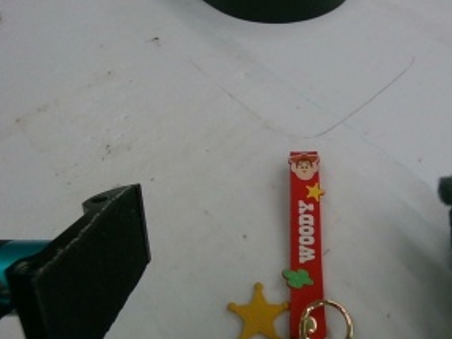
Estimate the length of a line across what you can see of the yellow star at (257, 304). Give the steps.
Physical size ~ 2.3 cm
Edge pixels: (257, 283), (259, 333)
Apparent size = sqrt((259 - 257)**2 + (333 - 283)**2) = 50 px
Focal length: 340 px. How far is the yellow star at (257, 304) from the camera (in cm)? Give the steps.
Depth = focal length * physical size / apparent size = 340 * 2.3 / 50 = 15.6 cm
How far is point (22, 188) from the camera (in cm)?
20.4
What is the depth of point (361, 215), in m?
0.19
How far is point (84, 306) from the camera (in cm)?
6.5
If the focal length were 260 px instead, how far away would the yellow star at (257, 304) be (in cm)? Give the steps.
Depth = focal length * physical size / apparent size = 260 * 2.3 / 50 = 12.0 cm
